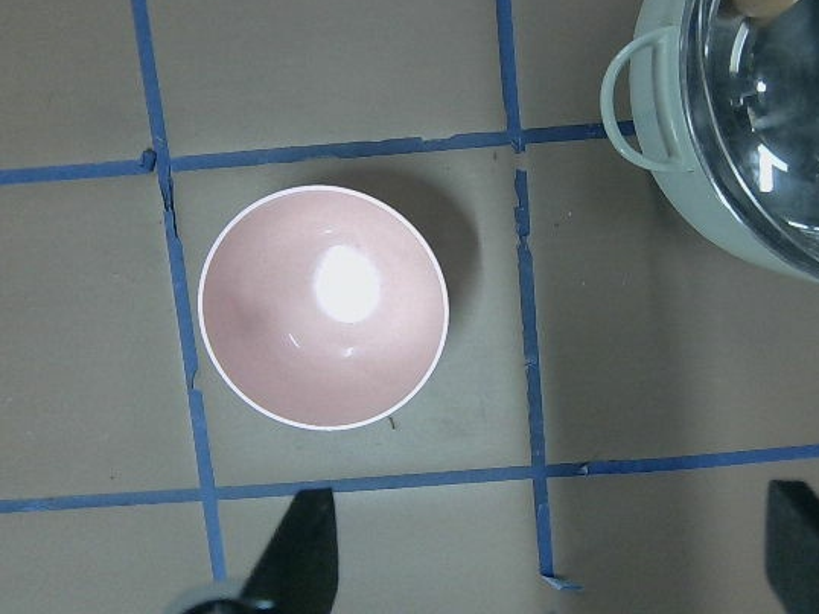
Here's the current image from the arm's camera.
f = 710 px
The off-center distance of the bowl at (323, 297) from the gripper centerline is 128 mm left.
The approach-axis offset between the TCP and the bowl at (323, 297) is 317 mm.
